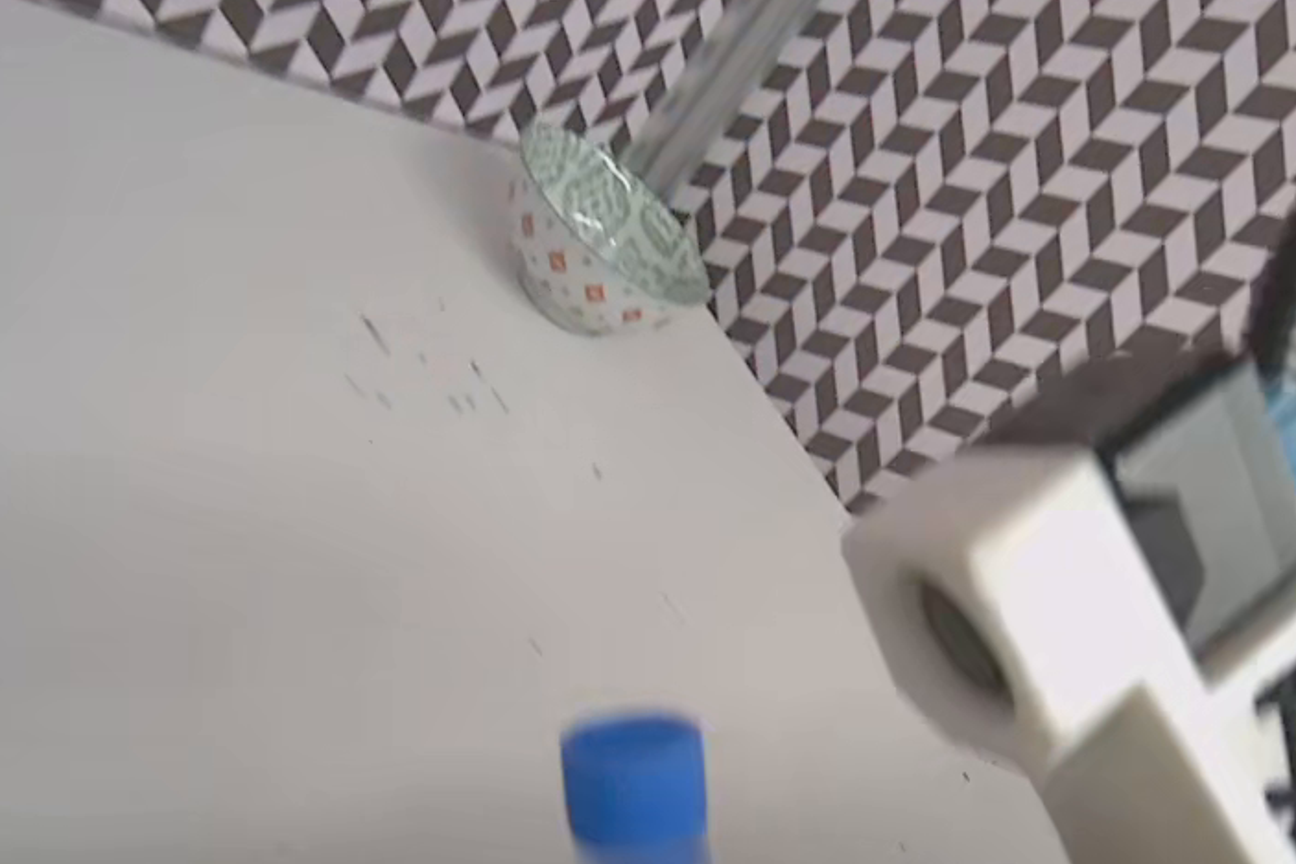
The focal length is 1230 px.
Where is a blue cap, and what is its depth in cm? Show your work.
Pixel: (631, 758)
Endpoints: (564, 785), (702, 775)
Size in the image = √((702 - 564)² + (785 - 775)²) = 138 px
Physical size ≈ 1.6 cm
Depth = focal length · physical size / size in the image = 1230 · 1.6 / 138 = 14.3 cm
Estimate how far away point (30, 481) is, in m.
0.372
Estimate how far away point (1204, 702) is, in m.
0.152
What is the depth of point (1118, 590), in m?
0.147
